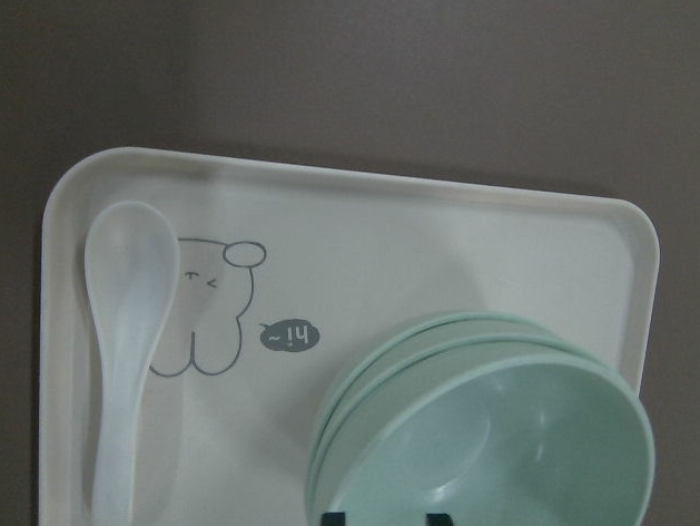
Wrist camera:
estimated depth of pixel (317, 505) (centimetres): 20.1
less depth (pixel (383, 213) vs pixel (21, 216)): pixel (21, 216)
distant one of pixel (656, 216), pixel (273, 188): pixel (656, 216)
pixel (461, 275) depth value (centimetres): 27.1
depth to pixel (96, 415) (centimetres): 22.9
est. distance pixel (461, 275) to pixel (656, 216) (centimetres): 13.0
